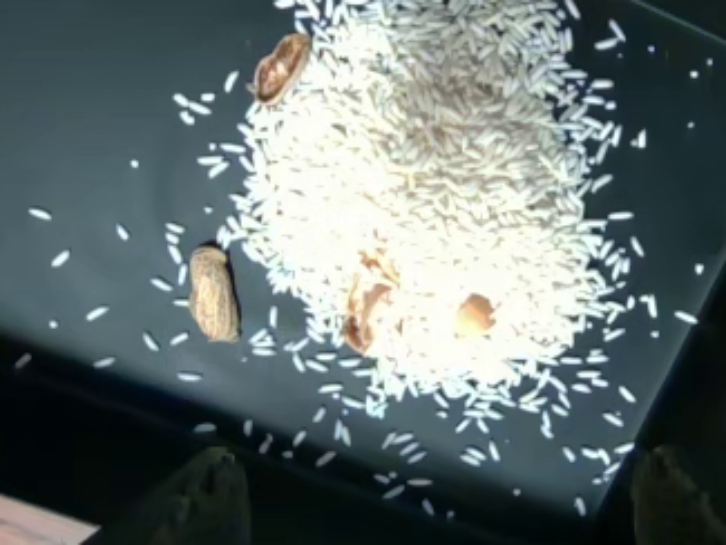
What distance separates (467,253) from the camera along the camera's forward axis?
20.2 cm

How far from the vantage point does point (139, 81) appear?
0.660 feet

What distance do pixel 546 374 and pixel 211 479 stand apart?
14.8cm

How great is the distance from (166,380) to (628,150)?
0.495 feet

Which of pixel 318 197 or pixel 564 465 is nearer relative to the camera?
pixel 318 197

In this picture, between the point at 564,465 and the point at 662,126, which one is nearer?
the point at 662,126

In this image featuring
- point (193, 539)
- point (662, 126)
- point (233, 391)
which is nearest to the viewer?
point (193, 539)

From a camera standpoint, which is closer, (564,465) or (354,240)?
(354,240)

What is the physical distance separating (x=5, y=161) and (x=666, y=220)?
187mm

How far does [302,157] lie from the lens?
201 millimetres

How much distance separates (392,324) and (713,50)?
11.9 centimetres

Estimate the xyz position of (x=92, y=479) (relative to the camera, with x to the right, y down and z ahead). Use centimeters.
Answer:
(-7.1, 5.4, 20.3)

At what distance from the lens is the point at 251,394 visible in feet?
0.73

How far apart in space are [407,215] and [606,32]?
0.07m

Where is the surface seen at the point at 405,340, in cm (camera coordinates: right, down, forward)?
(1.3, 2.0, 21.3)

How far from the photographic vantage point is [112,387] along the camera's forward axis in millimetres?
226

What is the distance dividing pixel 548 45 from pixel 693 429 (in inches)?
4.66

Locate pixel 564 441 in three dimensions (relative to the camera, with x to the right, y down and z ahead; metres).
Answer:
(0.063, 0.052, 0.223)

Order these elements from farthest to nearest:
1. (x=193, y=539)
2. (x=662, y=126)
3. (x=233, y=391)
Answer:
1. (x=233, y=391)
2. (x=662, y=126)
3. (x=193, y=539)

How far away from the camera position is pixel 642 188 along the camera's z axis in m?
0.20

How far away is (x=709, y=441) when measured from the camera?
0.20 meters

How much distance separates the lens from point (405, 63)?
193 millimetres

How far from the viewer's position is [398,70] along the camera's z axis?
19.3 centimetres
